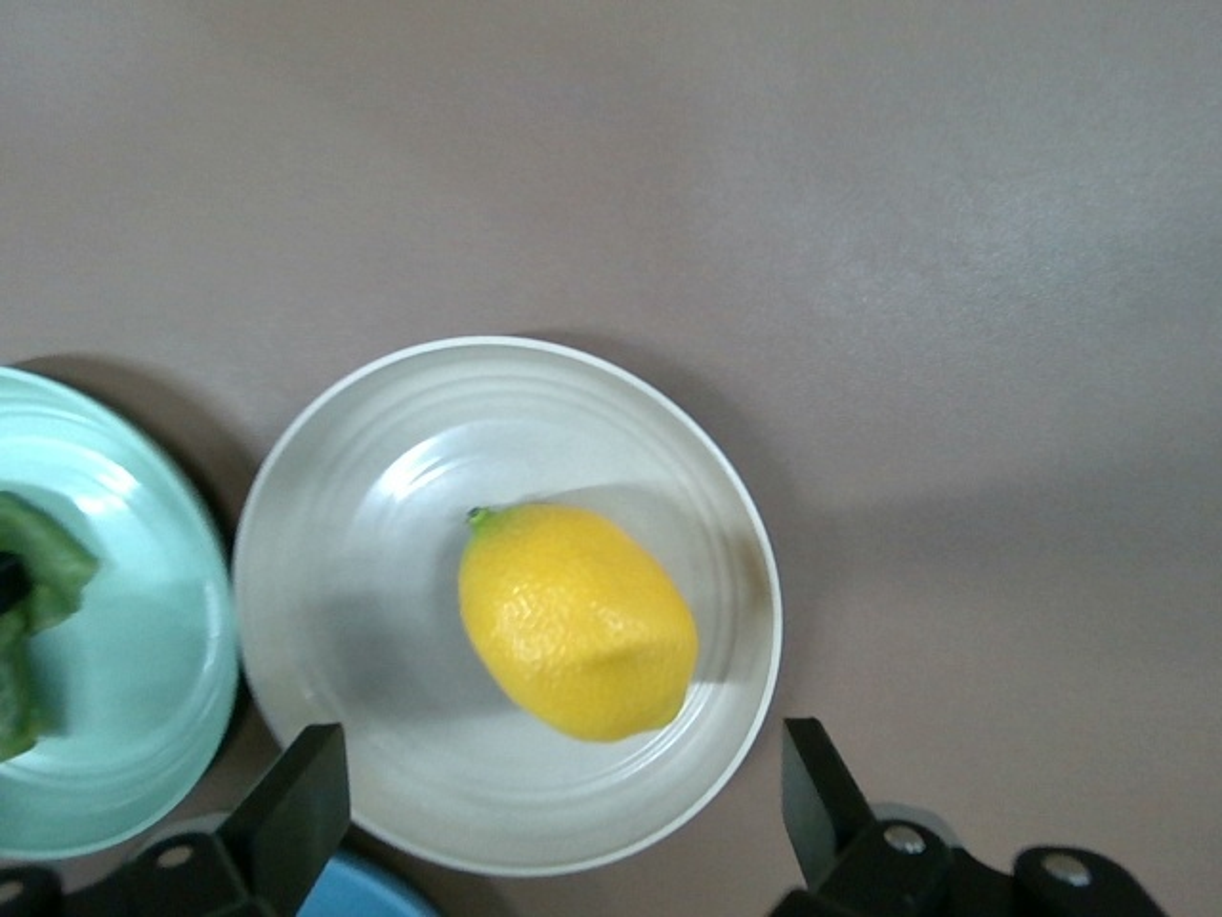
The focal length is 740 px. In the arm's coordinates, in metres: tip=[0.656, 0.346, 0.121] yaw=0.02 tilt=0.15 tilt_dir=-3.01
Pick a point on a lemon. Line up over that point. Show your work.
Lemon: pixel (579, 621)
Where the gripper would land: (600, 648)
Offset right in the picture: about -0.006 m
Offset up in the picture: about 0.008 m
Picture right, in the arm's axes = (cos(yaw), sin(yaw)) = (cos(0.02), sin(0.02)) = (1.000, 0.020)
Picture up, in the arm's axes = (-sin(yaw), cos(yaw)) = (-0.020, 1.000)
Move = offset right * picture right + offset up * picture up = -0.006 * (1.000, 0.020) + 0.008 * (-0.020, 1.000) = (-0.006, 0.008) m
New position = tip + move = (0.656, 0.346) + (-0.006, 0.008) = (0.650, 0.354) m
Length of the move = sqrt((-0.006)^2 + 0.008^2) = 0.010 m
Lined up before moving (within 0.02 m)? 0.010 < 0.02, so yes
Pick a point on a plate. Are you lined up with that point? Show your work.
Plate: pixel (455, 425)
Where the gripper would land: (600, 648)
Offset right in the picture: about -0.061 m
Offset up in the picture: about 0.060 m
Picture right, in the arm's axes = (cos(yaw), sin(yaw)) = (cos(0.02), sin(0.02)) = (1.000, 0.020)
Picture up, in the arm's axes = (-sin(yaw), cos(yaw)) = (-0.020, 1.000)
Move = offset right * picture right + offset up * picture up = -0.061 * (1.000, 0.020) + 0.060 * (-0.020, 1.000) = (-0.062, 0.059) m
New position = tip + move = (0.656, 0.346) + (-0.062, 0.059) = (0.594, 0.405) m
Length of the move = sqrt((-0.062)^2 + 0.059^2) = 0.086 m
Lined up (within 0.02 m)? 0.086 >= 0.02, so no
